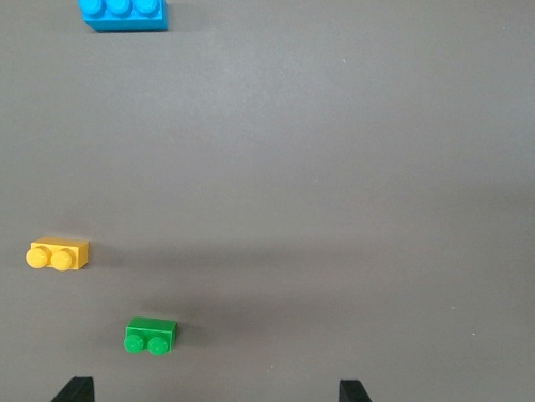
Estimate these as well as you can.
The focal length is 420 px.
An arrow drawn on the photo from the yellow block at (60, 253) to the green brick at (152, 334) points which way horizontally, right or left?
1. left
2. right
2
Of the green brick at (152, 334) or the yellow block at (60, 253), which would a right-moving sweep hit last?
1. the green brick
2. the yellow block
1
If y grows downward from the top of the photo, does the yellow block at (60, 253) have a smaller y than the green brick at (152, 334)?
1. no
2. yes
2
